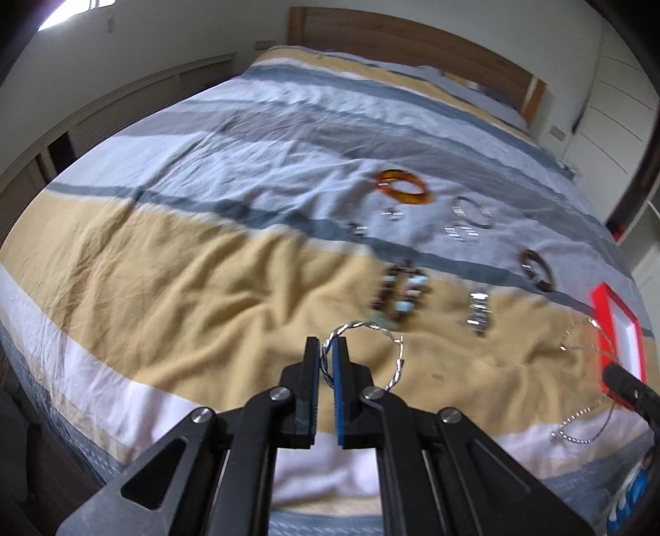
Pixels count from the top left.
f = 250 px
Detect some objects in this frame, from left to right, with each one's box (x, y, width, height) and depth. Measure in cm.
silver ring: [348, 221, 20, 16]; 26.3 cm
beaded bracelet: [371, 259, 57, 65]; 22.4 cm
amber bangle: [376, 170, 57, 35]; 33.2 cm
silver ring: [381, 208, 22, 14]; 28.8 cm
silver ring: [445, 222, 34, 21]; 28.9 cm
silver ring: [452, 195, 42, 34]; 32.3 cm
silver bracelet: [467, 284, 24, 51]; 21.7 cm
dark brown bangle: [519, 249, 36, 43]; 28.9 cm

